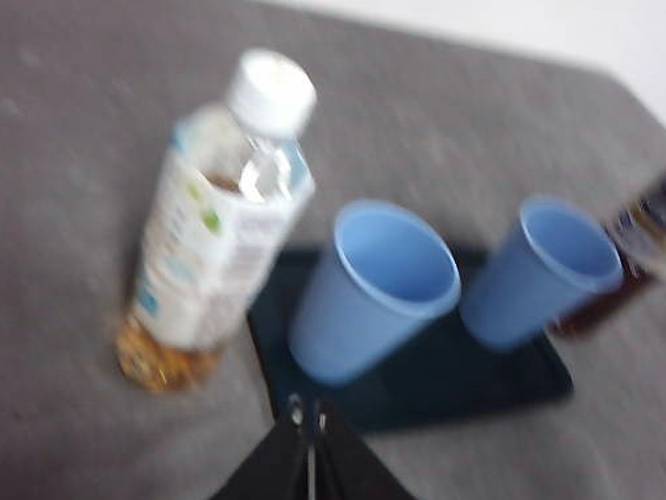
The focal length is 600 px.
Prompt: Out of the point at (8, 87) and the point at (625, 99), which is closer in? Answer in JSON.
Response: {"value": "point at (8, 87)"}

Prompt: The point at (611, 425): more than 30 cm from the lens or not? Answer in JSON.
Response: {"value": true}

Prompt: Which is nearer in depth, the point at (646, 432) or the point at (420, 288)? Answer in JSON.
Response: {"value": "point at (420, 288)"}

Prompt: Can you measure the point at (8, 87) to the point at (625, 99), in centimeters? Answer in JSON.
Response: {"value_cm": 94.9}

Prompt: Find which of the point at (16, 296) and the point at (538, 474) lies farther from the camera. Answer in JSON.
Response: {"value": "point at (538, 474)"}

